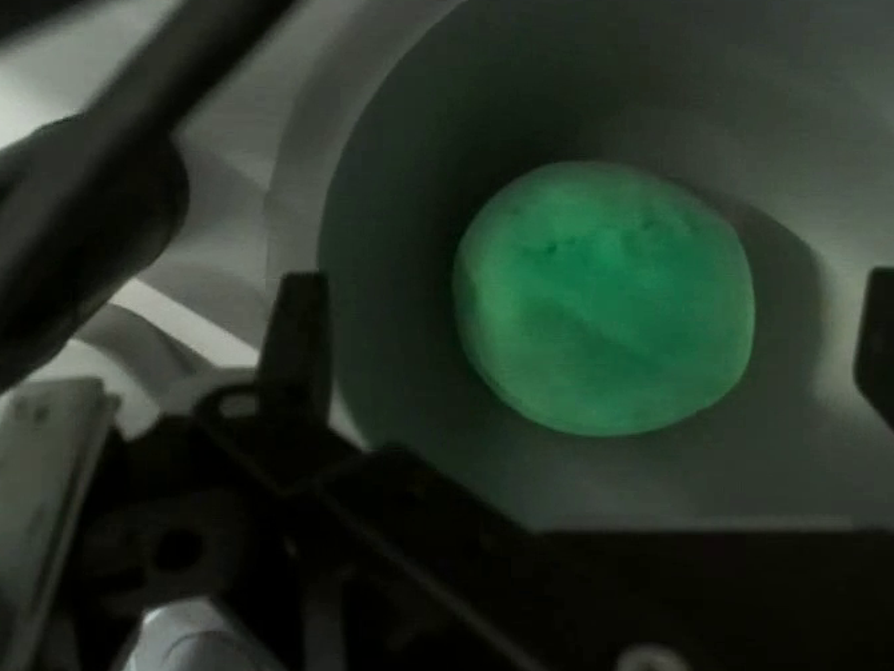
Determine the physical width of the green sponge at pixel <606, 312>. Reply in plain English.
The green sponge at pixel <606, 312> is approximately 6.1 centimetres in width.
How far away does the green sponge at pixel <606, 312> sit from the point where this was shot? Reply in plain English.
The depth of the green sponge at pixel <606, 312> is 19.4 centimetres.
